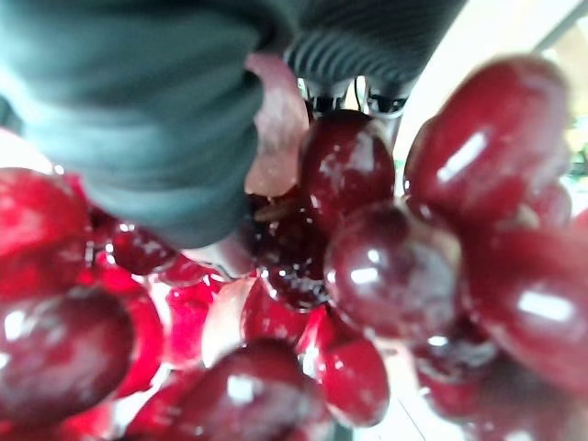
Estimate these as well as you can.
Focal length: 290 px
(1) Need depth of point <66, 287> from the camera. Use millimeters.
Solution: 67
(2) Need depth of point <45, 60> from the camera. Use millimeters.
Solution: 36
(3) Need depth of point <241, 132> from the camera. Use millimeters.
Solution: 56
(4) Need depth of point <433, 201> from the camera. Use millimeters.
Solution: 64
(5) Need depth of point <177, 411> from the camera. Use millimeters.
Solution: 62
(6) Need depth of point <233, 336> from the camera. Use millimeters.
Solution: 95
